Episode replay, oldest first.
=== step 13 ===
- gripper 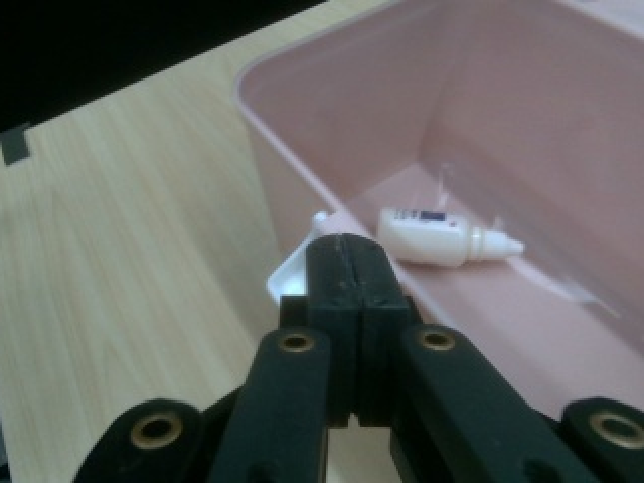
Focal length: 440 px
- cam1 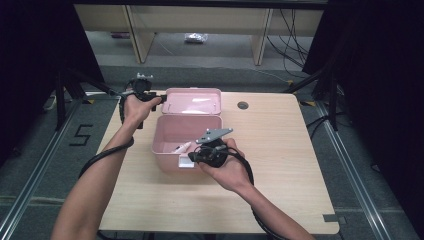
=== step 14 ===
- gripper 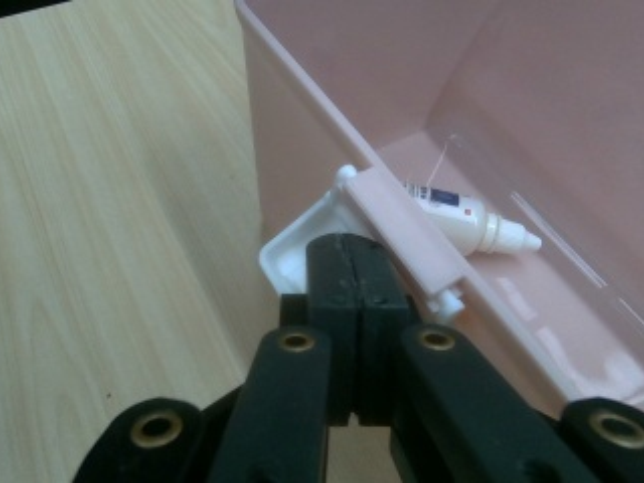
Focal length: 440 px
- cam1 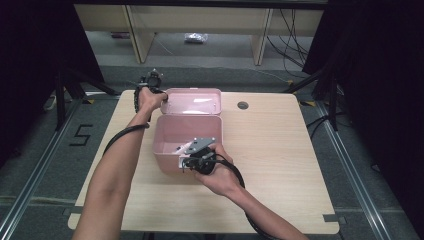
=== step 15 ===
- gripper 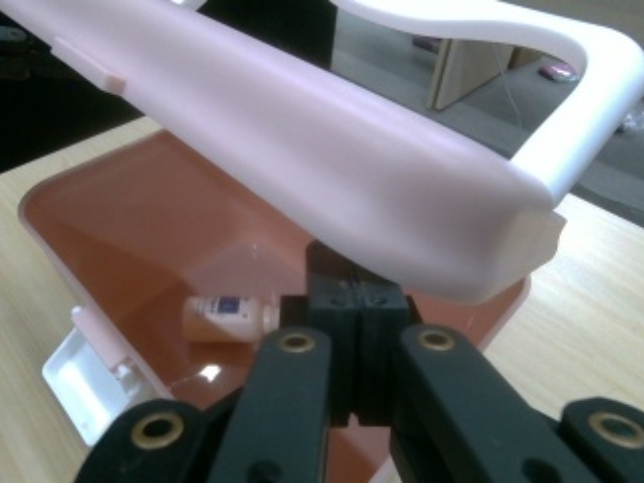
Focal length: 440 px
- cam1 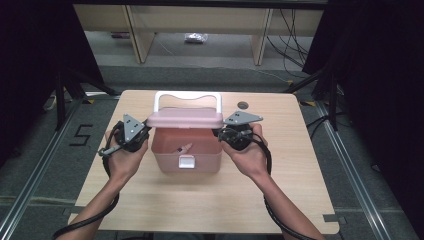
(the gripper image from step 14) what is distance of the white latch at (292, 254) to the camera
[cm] 9.7 cm
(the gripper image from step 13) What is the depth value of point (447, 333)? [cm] 7.3 cm
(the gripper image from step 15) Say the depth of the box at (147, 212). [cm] 28.4 cm
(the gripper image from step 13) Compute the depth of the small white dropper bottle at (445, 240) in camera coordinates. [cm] 25.7 cm
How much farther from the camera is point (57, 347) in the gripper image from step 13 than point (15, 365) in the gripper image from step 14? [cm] 6.7 cm
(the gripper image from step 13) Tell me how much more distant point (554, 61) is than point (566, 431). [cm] 16.4 cm
